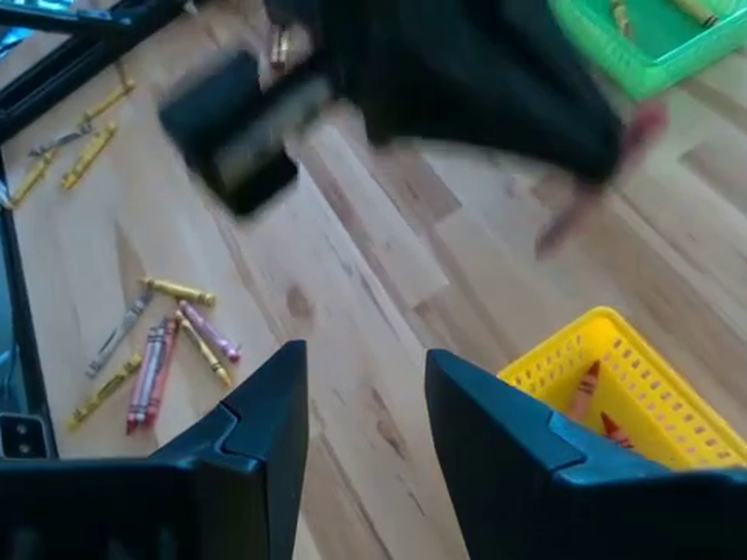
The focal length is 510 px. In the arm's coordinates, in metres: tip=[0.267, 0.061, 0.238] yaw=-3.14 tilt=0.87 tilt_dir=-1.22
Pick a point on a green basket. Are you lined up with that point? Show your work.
Green basket: pixel (649, 69)
Where the gripper would land if it went straight down: (495, 465)
Offset right in the picture ≈ 0.134 m
Offset up in the picture ≈ 0.239 m
Picture right, in the arm's axes = (cos(yaw), sin(yaw)) = (cos(-3.14), sin(-3.14)) = (-1.000, -0.002)
Picture up, in the arm's axes = (-sin(yaw), cos(yaw)) = (0.002, -1.000)
Move = offset right × picture right + offset up × picture up = 0.134 × (-1.000, -0.002) + 0.239 × (0.002, -1.000) = (-0.134, -0.239) m
Goal = tip + move = (0.267, 0.061) + (-0.134, -0.239) = (0.133, -0.178) m
Length of the move = √((-0.134)² + (-0.239)²) = 0.274 m
Lined up (within 0.02 m)? 0.274 ≥ 0.02, so no
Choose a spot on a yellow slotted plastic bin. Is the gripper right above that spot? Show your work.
Yellow slotted plastic bin: pixel (680, 434)
Where the gripper would land if it went straight down: (495, 465)
Offset right in the picture ≈ 0.102 m
Offset up in the picture ≈ 0.011 m
Picture right, in the arm's axes = (cos(yaw), sin(yaw)) = (cos(-3.14), sin(-3.14)) = (-1.000, -0.002)
Picture up, in the arm's axes = (-sin(yaw), cos(yaw)) = (0.002, -1.000)
Move = offset right × picture right + offset up × picture up = 0.102 × (-1.000, -0.002) + 0.011 × (0.002, -1.000) = (-0.102, -0.011) m
Goal = tip + move = (0.267, 0.061) + (-0.102, -0.011) = (0.165, 0.050) m
Length of the move = √((-0.102)² + (-0.011)²) = 0.103 m
Lined up (within 0.02 m)? 0.103 ≥ 0.02, so no
